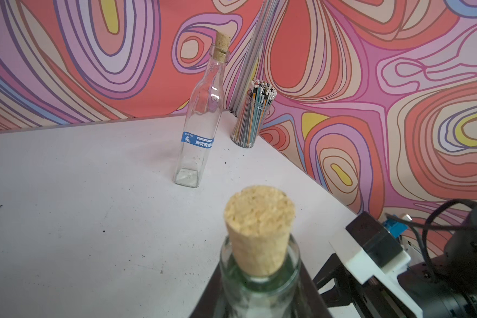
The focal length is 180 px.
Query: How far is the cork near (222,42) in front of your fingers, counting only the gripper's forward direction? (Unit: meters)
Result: approximately 0.247 m
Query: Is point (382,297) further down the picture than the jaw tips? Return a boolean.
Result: true
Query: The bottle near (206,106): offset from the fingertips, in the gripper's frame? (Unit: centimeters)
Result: left 8.3 cm; up 2.8 cm; forward 24.1 cm
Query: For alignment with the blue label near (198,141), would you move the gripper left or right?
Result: left
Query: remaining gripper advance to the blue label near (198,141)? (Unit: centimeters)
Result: approximately 24.3 cm
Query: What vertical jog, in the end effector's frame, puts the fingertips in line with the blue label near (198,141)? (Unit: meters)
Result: down 0.031 m
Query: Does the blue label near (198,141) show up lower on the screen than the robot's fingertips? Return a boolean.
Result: false
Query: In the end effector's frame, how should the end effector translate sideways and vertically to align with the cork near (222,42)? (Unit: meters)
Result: left 0.050 m; up 0.111 m
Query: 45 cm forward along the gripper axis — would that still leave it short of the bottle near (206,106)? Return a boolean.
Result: false
